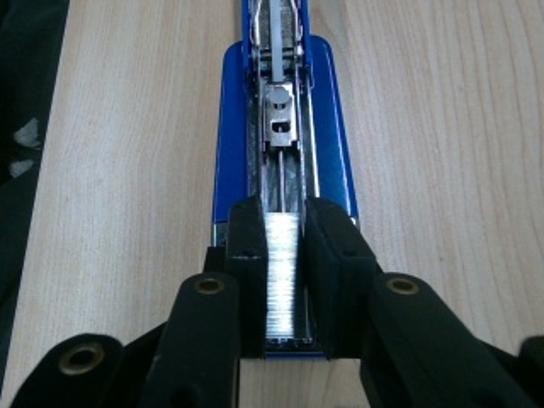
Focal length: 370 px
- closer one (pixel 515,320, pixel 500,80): Pixel 515,320.
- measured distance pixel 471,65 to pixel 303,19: 8.2 cm.
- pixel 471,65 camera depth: 16.8 cm.
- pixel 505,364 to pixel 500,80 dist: 14.4 cm.
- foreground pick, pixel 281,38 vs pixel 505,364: Pixel 505,364.
